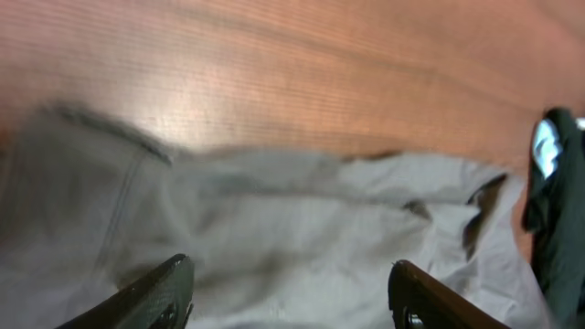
Pick the farther one: the point at <110, 188> or the point at <392, 156>.
a) the point at <392, 156>
b) the point at <110, 188>
Answer: a) the point at <392, 156>
Given 30 cm, is the point at <163, 225> nearer the camera than that?
a) No
b) Yes
Answer: b) Yes
what depth is the point at <418, 58> at
a) 15.7 cm
b) 30.9 cm
Answer: b) 30.9 cm
Of the two, the point at <282, 259> and the point at <184, 120>, which is closest to the camera?
a) the point at <282, 259>
b) the point at <184, 120>
Answer: b) the point at <184, 120>
Please estimate how far the point at <163, 225> lies from the point at <184, 120>.
a) 6.6 cm
b) 1.9 cm
c) 1.0 cm
d) 3.6 cm
Answer: a) 6.6 cm
What depth does the camera see the point at <118, 90> at?
a) 16.5 cm
b) 8.7 cm
Answer: a) 16.5 cm
What's the spatial distance between the point at <392, 156> and the point at <110, 188>?
a) 14.6 cm
b) 9.1 cm
c) 37.4 cm
d) 23.4 cm
Answer: d) 23.4 cm
Find the real distance, not the image one, between the point at <418, 58> and the point at <118, 90>.
a) 27.9 cm
b) 6.9 cm
c) 13.9 cm
d) 55.9 cm
Answer: a) 27.9 cm
